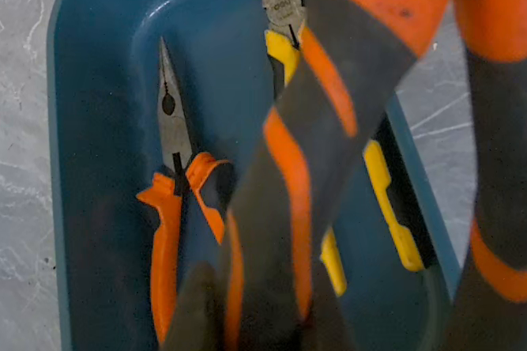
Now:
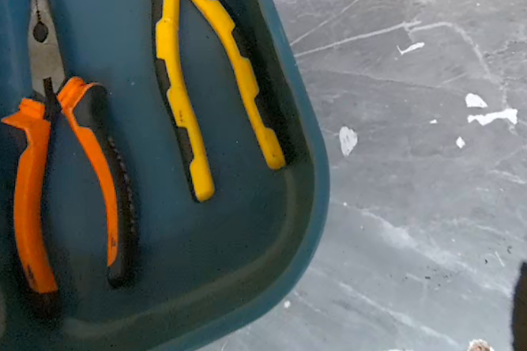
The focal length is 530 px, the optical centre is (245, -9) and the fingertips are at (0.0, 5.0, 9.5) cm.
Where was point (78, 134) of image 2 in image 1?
[206, 215]
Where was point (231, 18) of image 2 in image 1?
[357, 94]
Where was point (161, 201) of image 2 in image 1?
[291, 292]
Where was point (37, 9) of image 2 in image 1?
[165, 81]
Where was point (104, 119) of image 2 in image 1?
[231, 199]
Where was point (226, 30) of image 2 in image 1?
[351, 108]
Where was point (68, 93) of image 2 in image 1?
[195, 171]
